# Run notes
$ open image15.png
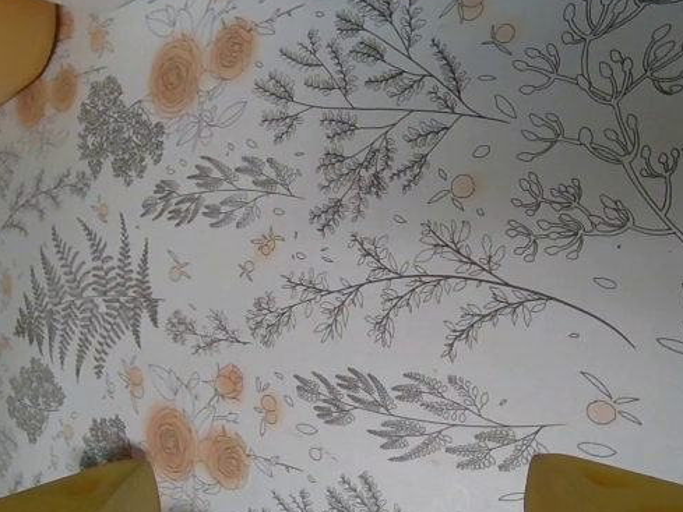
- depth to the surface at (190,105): 11.1 inches.
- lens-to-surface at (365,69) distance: 8.9 inches.
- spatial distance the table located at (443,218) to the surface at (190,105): 6.0 inches.
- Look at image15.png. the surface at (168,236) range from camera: 11.4 inches.
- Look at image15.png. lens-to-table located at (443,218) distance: 8.1 inches.
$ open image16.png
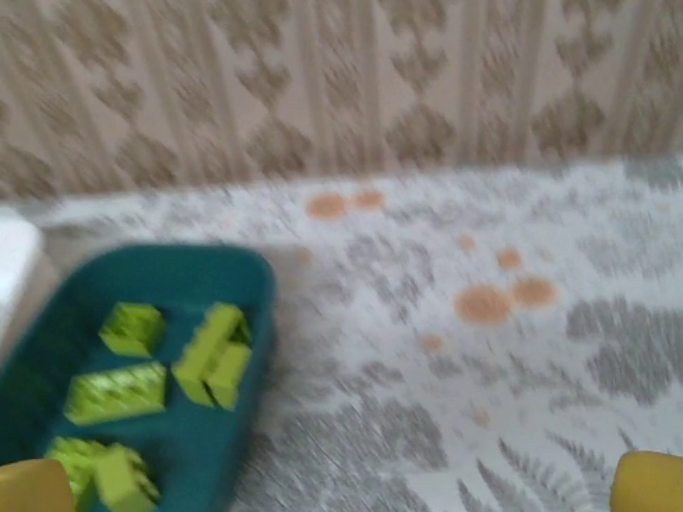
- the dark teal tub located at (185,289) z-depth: 16.7 inches.
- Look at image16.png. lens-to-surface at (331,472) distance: 13.1 inches.
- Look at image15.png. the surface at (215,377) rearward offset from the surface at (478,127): 2.7 inches.
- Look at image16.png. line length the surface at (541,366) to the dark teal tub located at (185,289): 10.6 inches.
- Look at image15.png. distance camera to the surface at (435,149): 8.2 inches.
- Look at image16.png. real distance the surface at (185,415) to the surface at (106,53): 13.1 inches.
